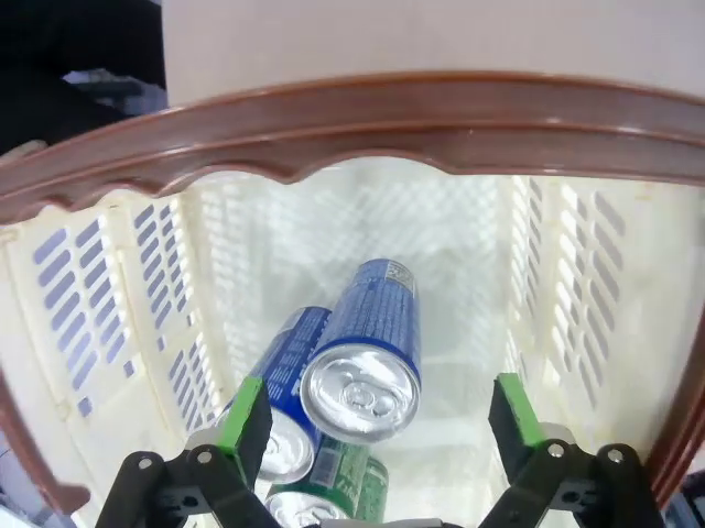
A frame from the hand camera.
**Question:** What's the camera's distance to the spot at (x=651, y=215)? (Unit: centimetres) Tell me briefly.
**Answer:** The camera is 8.3 cm from the spot at (x=651, y=215).

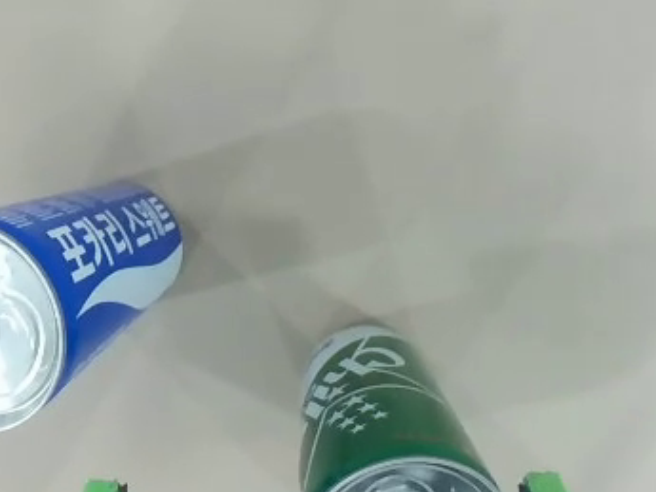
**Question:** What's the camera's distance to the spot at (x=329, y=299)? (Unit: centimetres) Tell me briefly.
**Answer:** The camera is 27.4 cm from the spot at (x=329, y=299).

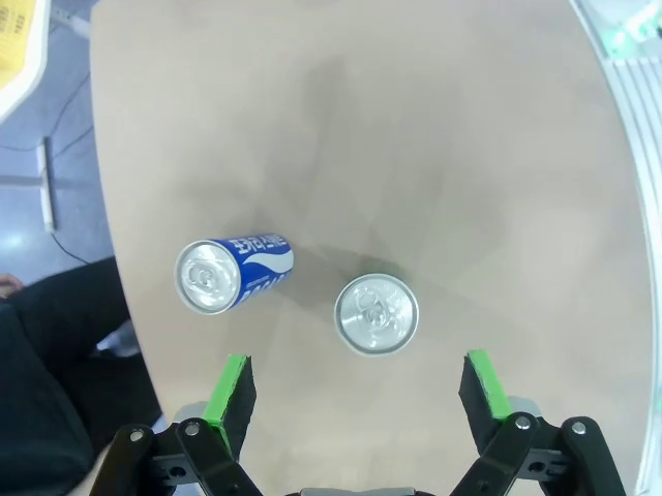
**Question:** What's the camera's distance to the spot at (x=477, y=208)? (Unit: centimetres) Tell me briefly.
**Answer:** The camera is 33.2 cm from the spot at (x=477, y=208).

